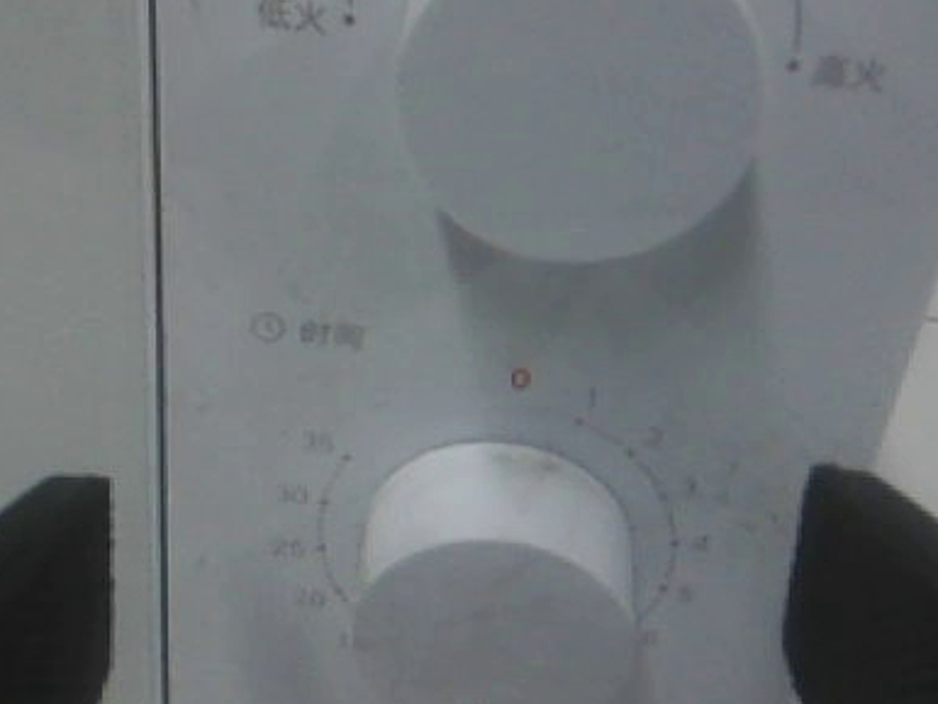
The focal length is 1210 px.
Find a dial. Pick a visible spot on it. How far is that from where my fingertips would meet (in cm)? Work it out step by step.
Where the fingertips would meet: at (454, 560), depth: about 12.0 cm
Dial: at (581, 45), depth: about 11.5 cm
Ahead = object depth - fingertip depth = 11.5 - 12.0 = -0.5 cm
Right of the fingertips: about 1.2 cm
Down from the fingertips: about -5.0 cm
Straight-line distance = sqrt(ahead^2 + right^2 + down^2) = sqrt((-0.5)^2 + 1.2^2 + (-5.0)^2) = 5.2 cm
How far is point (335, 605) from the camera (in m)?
0.174
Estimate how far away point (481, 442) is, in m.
0.157
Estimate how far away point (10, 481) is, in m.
0.167
